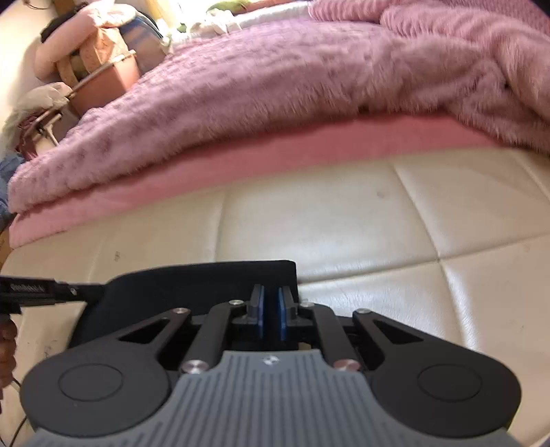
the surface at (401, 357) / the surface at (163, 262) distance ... 9.8 inches
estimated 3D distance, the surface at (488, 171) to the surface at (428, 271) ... 6.6 inches
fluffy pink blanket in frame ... Yep
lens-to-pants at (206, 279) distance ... 6.4 inches
